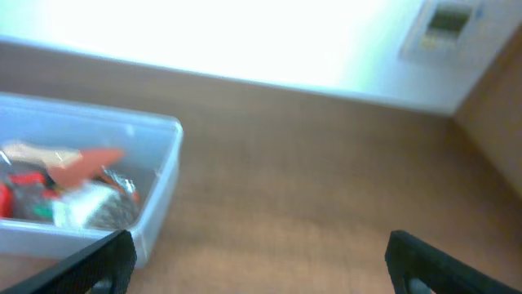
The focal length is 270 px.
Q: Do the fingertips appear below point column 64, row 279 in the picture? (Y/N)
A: N.
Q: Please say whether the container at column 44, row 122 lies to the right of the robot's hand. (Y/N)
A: N.
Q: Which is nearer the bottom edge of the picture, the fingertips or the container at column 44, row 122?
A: The fingertips are closer to the bottom edge than the container at column 44, row 122.
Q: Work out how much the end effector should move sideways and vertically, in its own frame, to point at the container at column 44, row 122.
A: The alignment correction needed for the container at column 44, row 122 in the tool frame is 32.1 cm left and 5.8 cm down.
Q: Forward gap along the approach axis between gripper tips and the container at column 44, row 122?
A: For the fingertips to be even with the container at column 44, row 122, the arm must advance 29.5 cm.
